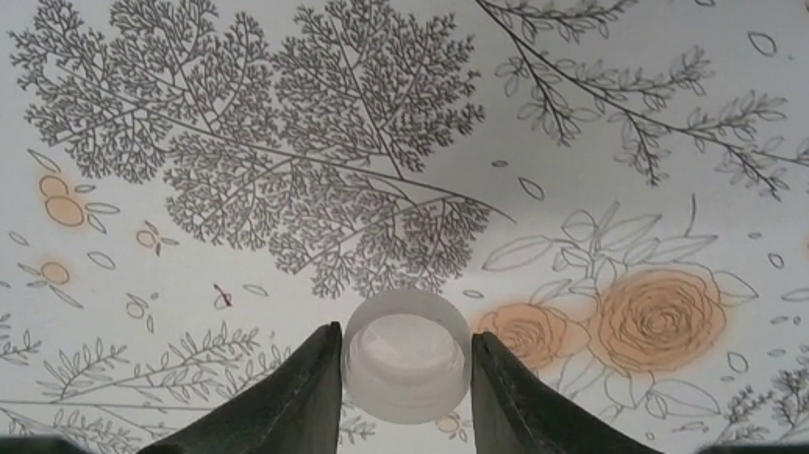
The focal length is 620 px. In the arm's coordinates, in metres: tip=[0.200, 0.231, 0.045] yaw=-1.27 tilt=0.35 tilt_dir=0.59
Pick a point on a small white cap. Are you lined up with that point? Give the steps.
Small white cap: at (405, 350)
Spot straight below the gripper: (411, 315)
Offset right in the picture: about -0.001 m
Offset up in the picture: about -0.007 m
Picture right, in the arm's axes = (cos(yaw), sin(yaw)) = (cos(-1.27), sin(-1.27)) = (0.296, -0.955)
Picture up, in the arm's axes = (-sin(yaw), cos(yaw)) = (0.955, 0.296)
Move = offset right * picture right + offset up * picture up = -0.001 * (0.296, -0.955) + (-0.007) * (0.955, 0.296) = (-0.007, -0.001) m
New position = tip + move = (0.200, 0.231) + (-0.007, -0.001) = (0.193, 0.230) m
Length of the move = sqrt((-0.007)^2 + (-0.001)^2) = 0.007 m
Lined up (within 0.02 m)? 0.007 < 0.02, so yes
